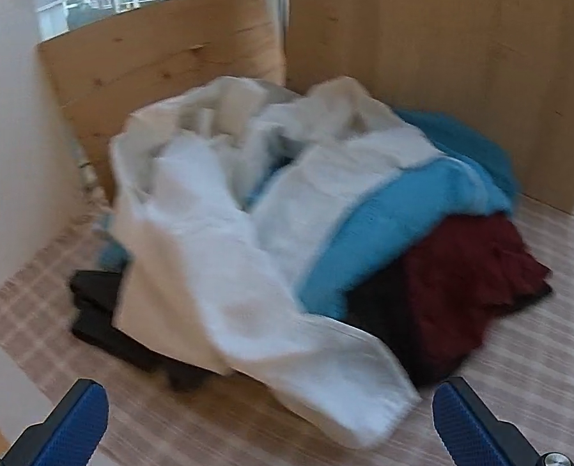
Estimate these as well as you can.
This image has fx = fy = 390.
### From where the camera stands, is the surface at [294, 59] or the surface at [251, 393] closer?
the surface at [251, 393]

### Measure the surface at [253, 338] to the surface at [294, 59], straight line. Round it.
56 cm

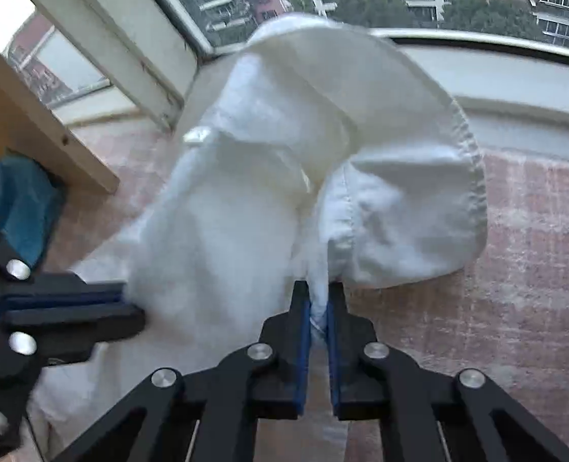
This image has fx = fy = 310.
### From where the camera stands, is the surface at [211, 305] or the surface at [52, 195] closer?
the surface at [211, 305]

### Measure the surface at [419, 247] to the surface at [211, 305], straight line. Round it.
9 cm

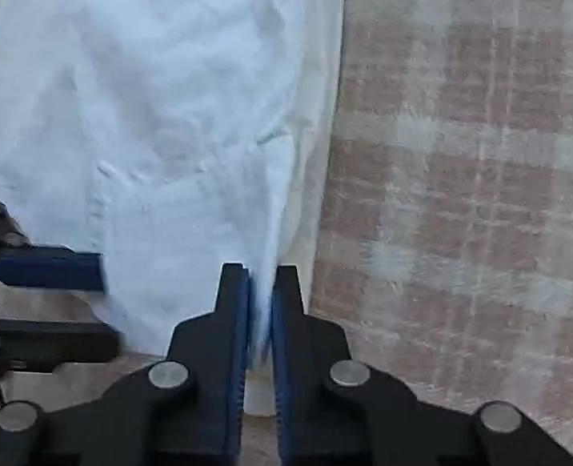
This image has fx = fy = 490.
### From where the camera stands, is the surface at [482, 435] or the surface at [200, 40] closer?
the surface at [482, 435]

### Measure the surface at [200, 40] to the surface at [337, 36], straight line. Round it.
6 cm

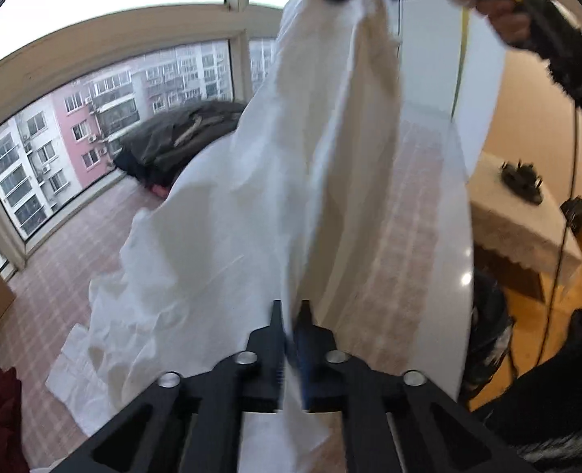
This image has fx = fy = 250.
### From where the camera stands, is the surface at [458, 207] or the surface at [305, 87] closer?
the surface at [305, 87]

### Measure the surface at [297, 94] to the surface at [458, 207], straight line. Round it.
39 cm

